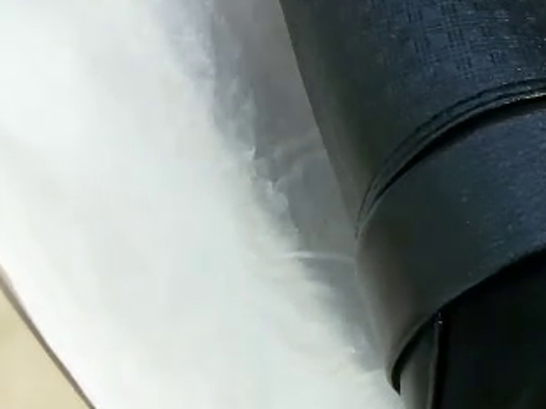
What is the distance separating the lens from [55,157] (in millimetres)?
219

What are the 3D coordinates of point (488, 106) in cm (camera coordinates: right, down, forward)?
(3.3, -1.6, 9.4)

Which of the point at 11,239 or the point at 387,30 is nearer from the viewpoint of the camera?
the point at 387,30

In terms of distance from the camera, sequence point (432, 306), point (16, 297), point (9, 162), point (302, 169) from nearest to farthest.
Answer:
point (432, 306) → point (302, 169) → point (9, 162) → point (16, 297)

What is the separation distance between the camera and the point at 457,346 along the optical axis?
8.9 cm

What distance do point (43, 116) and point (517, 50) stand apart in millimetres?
166

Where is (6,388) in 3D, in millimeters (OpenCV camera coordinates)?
(-142, 91, 304)

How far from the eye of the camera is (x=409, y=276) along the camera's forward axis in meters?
0.097

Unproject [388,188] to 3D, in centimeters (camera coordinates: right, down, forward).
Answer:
(1.9, -0.3, 10.4)

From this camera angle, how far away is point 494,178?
90 mm

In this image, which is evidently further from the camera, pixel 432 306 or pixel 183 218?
pixel 183 218

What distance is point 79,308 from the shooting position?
0.274 m

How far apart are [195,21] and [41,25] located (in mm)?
65

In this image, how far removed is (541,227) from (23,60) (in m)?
0.179

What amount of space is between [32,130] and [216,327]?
3.82 inches

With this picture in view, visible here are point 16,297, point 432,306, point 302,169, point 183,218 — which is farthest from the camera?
point 16,297

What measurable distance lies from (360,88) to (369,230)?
25mm

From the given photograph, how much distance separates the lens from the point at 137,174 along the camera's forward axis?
0.192 m

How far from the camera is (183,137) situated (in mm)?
170

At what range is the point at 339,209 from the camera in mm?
163

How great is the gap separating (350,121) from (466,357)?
0.152 ft

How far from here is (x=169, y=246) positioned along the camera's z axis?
20.0 cm

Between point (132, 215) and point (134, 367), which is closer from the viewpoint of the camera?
point (132, 215)
